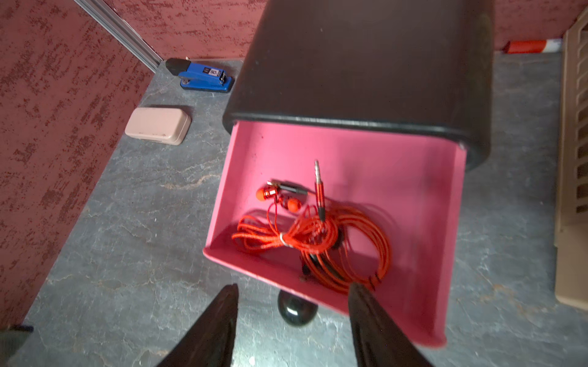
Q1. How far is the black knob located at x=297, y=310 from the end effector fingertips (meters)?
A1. about 0.06 m

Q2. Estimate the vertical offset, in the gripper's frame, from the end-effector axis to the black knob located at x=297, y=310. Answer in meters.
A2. 0.05 m down

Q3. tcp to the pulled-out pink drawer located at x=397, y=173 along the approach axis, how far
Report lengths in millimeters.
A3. about 83 mm

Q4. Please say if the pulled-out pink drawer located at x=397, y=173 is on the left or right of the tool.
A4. right

